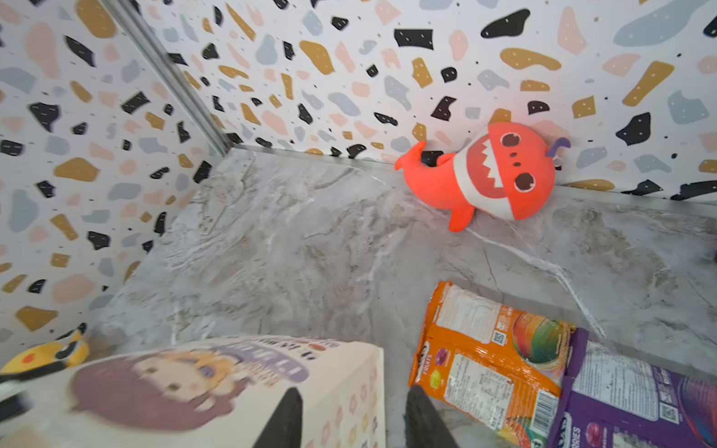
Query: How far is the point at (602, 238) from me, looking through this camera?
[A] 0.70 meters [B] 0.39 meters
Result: [B]
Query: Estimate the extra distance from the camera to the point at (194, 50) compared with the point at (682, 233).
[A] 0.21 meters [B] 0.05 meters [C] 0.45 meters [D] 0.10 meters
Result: [A]
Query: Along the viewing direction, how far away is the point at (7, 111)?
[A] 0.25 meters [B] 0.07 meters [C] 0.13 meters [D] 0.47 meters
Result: [D]
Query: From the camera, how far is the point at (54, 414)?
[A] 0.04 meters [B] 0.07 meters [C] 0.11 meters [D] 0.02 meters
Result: [C]
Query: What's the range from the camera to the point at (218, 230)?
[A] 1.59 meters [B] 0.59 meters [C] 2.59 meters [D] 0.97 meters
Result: [B]
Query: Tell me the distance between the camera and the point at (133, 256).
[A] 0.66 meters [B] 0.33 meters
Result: [A]
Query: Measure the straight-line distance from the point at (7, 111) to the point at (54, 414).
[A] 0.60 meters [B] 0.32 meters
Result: [A]
